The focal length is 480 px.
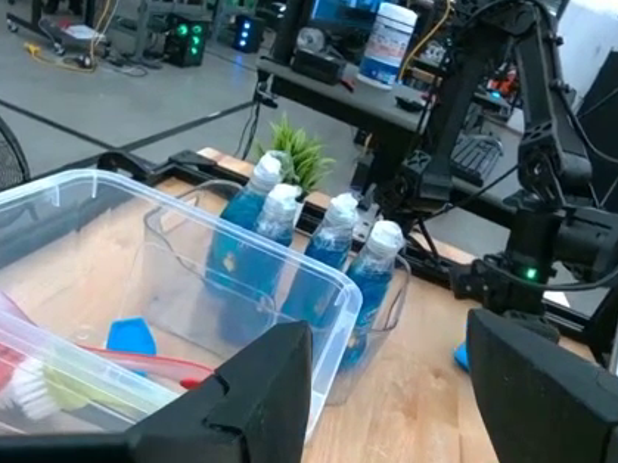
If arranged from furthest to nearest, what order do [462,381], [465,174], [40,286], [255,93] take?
[255,93], [465,174], [462,381], [40,286]

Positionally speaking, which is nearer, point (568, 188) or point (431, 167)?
point (568, 188)

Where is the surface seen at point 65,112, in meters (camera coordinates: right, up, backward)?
(-1.623, 0.792, -3.311)

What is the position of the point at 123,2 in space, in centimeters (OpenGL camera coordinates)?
(-187.1, 231.8, -498.8)

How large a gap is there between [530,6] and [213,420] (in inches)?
24.53

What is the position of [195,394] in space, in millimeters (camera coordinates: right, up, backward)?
(-16, -23, -69)

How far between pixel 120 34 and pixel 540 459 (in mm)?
5753

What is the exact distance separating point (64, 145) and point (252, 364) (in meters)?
3.175

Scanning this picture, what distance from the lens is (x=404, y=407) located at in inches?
19.22

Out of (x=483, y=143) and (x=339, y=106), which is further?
(x=483, y=143)

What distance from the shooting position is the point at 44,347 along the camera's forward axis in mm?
244

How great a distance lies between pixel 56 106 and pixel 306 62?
2.775m

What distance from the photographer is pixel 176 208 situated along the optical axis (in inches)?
16.28

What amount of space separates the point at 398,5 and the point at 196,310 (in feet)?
4.429

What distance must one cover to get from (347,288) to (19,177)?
1664mm

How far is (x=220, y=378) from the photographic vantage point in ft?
0.242

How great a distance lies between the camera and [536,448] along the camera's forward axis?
2.82 inches

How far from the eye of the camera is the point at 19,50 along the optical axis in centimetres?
414.9

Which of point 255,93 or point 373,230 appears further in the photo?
point 255,93

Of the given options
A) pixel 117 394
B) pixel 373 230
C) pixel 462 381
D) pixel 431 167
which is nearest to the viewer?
pixel 117 394

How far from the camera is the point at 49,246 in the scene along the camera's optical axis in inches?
15.35

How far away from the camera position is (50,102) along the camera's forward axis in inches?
133.37

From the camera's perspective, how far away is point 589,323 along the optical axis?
2.376 feet
